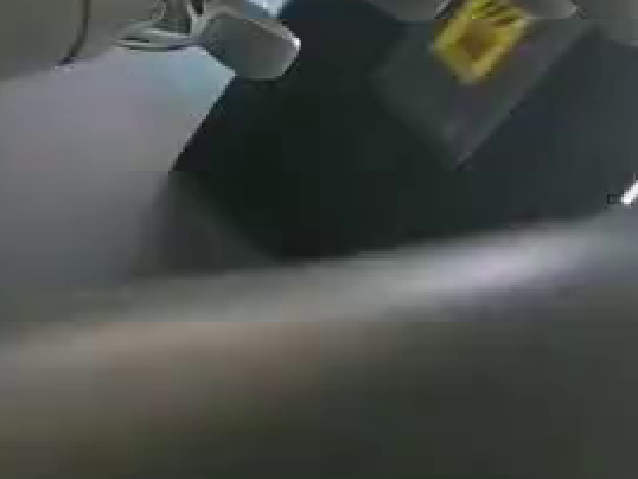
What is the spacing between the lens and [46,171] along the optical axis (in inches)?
16.21

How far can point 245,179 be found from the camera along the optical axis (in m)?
0.428

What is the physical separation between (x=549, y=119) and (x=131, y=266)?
0.167m

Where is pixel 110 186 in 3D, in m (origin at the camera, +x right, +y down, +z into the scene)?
(-0.084, -0.022, 0.431)

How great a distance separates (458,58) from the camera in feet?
1.234

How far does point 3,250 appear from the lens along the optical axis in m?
0.365

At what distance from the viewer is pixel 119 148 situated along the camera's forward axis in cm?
45.4

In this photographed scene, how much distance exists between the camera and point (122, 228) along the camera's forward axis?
41.3 centimetres

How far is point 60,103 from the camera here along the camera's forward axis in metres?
0.455

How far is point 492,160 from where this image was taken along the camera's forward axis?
377mm

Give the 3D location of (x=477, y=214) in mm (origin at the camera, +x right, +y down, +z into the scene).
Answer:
(61, -9, 383)

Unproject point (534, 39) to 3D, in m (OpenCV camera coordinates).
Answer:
(0.078, -0.072, 0.362)

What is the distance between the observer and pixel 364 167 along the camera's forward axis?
1.318ft

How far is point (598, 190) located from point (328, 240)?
113 millimetres

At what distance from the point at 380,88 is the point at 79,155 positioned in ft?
0.429
